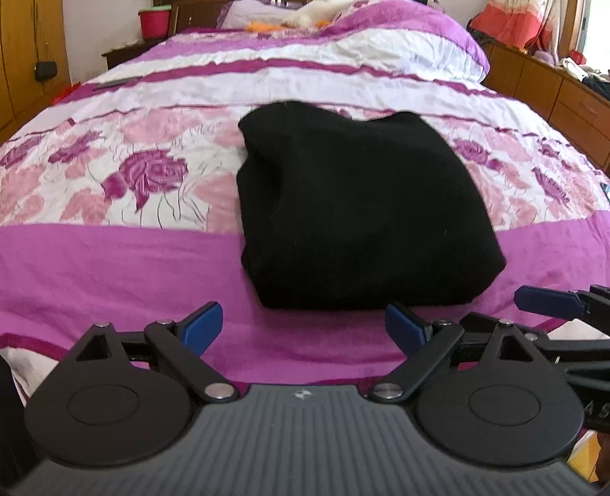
### Not the pixel distance, the real one: how far is the spot at pixel column 442, row 259 from the black garment near column 362, row 213? I need it in m. Round it.
0.06 m

### Is the distance from the camera to the spot at pixel column 342, row 277 greater than the distance to the spot at pixel column 408, row 53? (yes/no)
No

### Range to the spot at pixel column 457, row 291? I need it in m. Round it.
0.18 m

### What depth would a depth sensor at the camera report for the black garment near column 362, row 213? I need it in m. Round it.
0.18 m

